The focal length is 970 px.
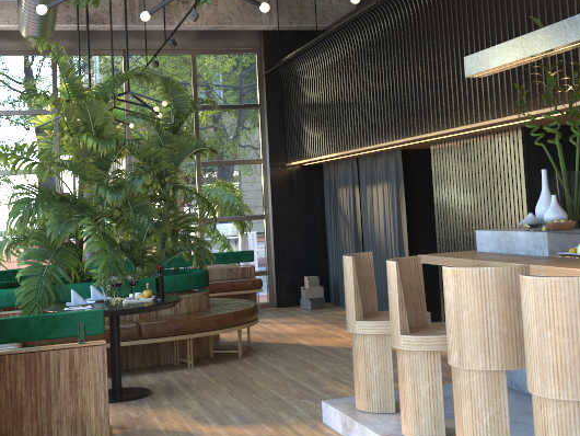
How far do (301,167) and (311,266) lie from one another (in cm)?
146

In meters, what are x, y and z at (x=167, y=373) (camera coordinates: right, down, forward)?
(-1.10, 1.40, 9.17)

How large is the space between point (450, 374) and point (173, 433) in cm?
251

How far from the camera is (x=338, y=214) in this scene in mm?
13561

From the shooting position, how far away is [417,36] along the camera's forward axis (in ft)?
30.6

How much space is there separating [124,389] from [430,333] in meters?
3.72

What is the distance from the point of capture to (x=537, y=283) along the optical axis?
3908 mm

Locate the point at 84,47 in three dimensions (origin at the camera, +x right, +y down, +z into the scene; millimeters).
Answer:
(-2865, -2382, 13617)

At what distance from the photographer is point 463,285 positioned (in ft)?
15.3

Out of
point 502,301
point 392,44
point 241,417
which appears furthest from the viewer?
point 392,44

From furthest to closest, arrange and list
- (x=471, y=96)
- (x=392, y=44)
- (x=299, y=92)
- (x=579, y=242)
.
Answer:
1. (x=299, y=92)
2. (x=392, y=44)
3. (x=471, y=96)
4. (x=579, y=242)

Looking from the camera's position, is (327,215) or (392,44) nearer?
(392,44)

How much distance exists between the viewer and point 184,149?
10.2 m

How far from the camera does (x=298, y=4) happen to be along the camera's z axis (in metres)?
13.6

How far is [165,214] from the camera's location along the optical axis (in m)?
10.5

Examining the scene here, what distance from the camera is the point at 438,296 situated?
1150cm

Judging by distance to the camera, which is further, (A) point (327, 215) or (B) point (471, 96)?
(A) point (327, 215)

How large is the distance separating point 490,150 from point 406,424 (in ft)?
13.6

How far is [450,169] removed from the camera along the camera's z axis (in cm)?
995

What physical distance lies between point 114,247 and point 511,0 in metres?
4.60

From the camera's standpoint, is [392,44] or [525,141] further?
[392,44]

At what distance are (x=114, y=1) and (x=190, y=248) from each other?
14.3 feet

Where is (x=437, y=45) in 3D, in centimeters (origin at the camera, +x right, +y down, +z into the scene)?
(136, -160, 885)
